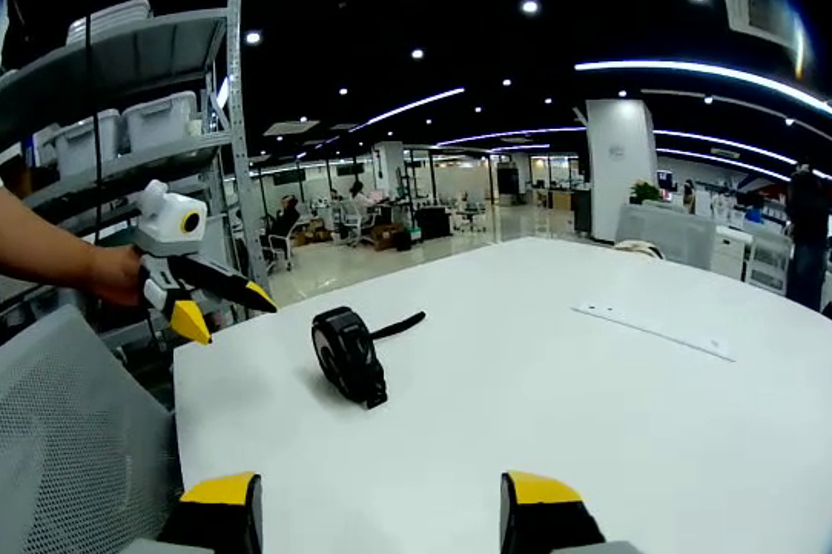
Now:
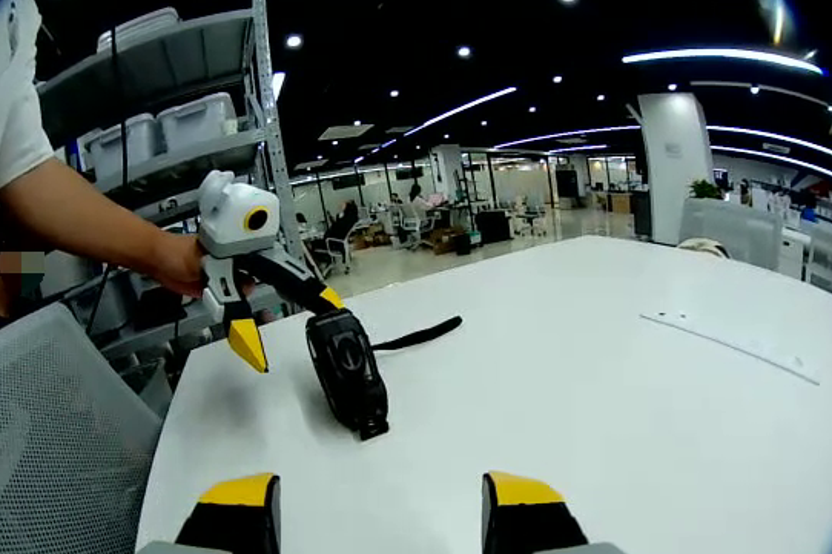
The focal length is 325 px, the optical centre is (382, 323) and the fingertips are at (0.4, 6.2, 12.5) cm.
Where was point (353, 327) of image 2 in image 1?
[356, 321]
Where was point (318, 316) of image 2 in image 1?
[326, 314]
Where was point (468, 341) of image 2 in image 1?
[431, 335]
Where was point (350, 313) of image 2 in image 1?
[350, 311]
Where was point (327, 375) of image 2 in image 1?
[337, 360]
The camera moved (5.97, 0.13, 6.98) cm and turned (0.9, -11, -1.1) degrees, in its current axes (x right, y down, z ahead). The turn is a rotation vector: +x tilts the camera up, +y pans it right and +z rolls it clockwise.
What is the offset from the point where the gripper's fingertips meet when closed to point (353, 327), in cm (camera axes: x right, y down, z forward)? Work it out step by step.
Same point in image 1: (356, 321)
Lens distortion: small
Corrected for the turn = (356, 321) rotated by (-0.9, 11, 1.1) degrees = (419, 326)
Shift in x = 419 − 353 = 66 px
Pixels from centre = 419 − 382 = 37 px
Depth = (focal length × move right − pixels from centre × move ahead) ÷ shift = (325 × 5.97 − 37 × 6.98) ÷ 66 = (1940.25 − 258.26) ÷ 66 = 1681.99 ÷ 66 = 25.5 cm
Right of the camera = (x − centre x) × depth ÷ focal length = (353 − 382) × 25.5 ÷ 325 = -2.3 cm
Down from the camera = (y − centre y) × depth ÷ focal length = (327 − 323) × 25.5 ÷ 325 = 0.3 cm
Offset = (right, down, depth) − fingertips = (-2.3, 0.3, 25.5) − (0.4, 6.2, 12.5) = (-2.7, -5.9, 13.0) cm
Would the fingertips close on that exact spot? no
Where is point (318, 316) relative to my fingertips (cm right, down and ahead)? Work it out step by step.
Same point in image 1: (326, 314)
Lens distortion: small
Corrected for the turn = (326, 314) rotated by (-0.9, 11, 1.1) degrees = (389, 319)
Shift in x = 389 − 318 = 71 px
Pixels from centre = 389 − 382 = 7 px
Depth = (focal length × move right − pixels from centre × move ahead) ÷ shift = (325 × 5.97 − 7 × 6.98) ÷ 71 = (1940.25 − 48.86) ÷ 71 = 1891.39 ÷ 71 = 26.6 cm
Right of the camera = (x − centre x) × depth ÷ focal length = (318 − 382) × 26.6 ÷ 325 = -5.2 cm
Down from the camera = (y − centre y) × depth ÷ focal length = (316 − 323) × 26.6 ÷ 325 = -0.6 cm
Offset = (right, down, depth) − fingertips = (-5.2, -0.6, 26.6) − (0.4, 6.2, 12.5) = (-5.6, -6.8, 14.1) cm
Would the fingertips close on that exact spot? no
